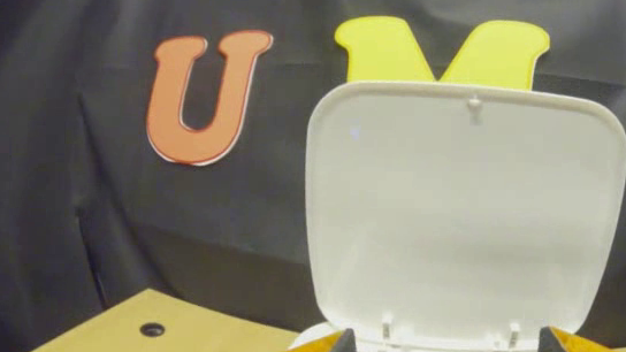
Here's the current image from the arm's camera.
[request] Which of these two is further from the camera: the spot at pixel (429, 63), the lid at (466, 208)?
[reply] the spot at pixel (429, 63)
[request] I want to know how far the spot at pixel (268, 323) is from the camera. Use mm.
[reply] 709 mm
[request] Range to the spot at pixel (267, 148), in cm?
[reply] 65.1 cm
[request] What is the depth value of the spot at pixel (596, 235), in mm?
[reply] 163 mm
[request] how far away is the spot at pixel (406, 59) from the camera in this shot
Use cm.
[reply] 53.9 cm
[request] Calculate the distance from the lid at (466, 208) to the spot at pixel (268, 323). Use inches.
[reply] 25.1 in
